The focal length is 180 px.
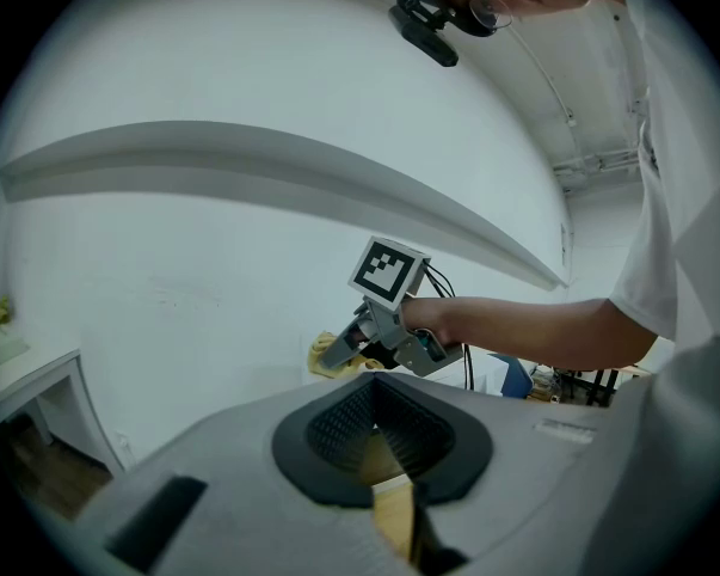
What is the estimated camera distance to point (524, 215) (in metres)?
0.85

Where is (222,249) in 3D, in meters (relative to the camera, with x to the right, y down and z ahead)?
(-0.404, -0.113, 0.455)

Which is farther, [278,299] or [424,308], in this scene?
[278,299]

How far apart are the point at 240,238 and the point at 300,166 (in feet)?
0.98

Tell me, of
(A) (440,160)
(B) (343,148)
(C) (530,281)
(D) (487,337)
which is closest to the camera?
(D) (487,337)

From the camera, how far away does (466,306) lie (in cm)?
19.0

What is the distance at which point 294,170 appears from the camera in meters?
0.51

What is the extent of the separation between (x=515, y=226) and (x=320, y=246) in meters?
1.05

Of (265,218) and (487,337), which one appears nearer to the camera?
(487,337)

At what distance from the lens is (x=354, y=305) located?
61.6cm

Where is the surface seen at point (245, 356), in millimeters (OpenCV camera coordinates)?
(-355, 212, 488)

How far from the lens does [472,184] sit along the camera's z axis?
633 millimetres

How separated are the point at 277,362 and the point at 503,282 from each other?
133.0 cm

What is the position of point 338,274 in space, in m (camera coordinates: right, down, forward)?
(-0.071, -0.046, 0.592)

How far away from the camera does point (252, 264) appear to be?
19.35 inches

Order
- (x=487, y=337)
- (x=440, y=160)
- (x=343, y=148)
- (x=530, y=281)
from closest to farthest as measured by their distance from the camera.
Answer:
(x=487, y=337), (x=343, y=148), (x=440, y=160), (x=530, y=281)

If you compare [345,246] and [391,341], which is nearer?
[391,341]

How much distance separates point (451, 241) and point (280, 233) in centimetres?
73.7

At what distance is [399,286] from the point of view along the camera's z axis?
183 mm

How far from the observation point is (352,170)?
522mm

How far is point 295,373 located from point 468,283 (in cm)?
88.6

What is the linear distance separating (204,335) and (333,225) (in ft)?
1.75

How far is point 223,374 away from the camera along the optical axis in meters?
0.46
